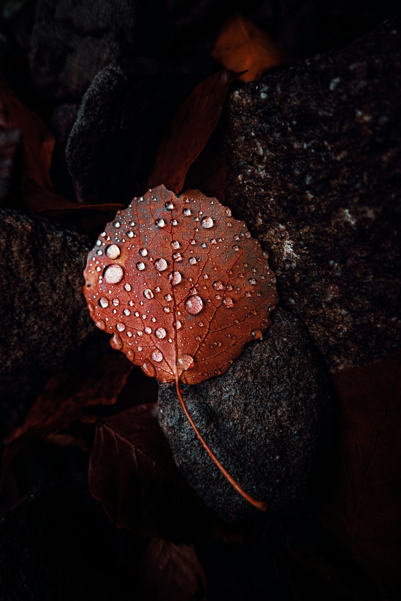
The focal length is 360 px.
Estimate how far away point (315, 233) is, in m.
0.094
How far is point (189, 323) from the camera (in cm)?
9.6
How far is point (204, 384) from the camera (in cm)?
10.4
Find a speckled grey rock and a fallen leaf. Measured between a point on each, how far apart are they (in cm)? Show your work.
Speckled grey rock: pixel (254, 422), depth ~ 10.0 cm
Fallen leaf: pixel (180, 289), depth ~ 9.6 cm
Offset in the image plane ~ 4.2 cm
Depth offset = 10.0 - 9.6 = 0.4 cm
Total distance = sqrt(offset in the image plane**2 + depth offset**2) = sqrt(4.2**2 + 0.4**2) = 4.2 cm
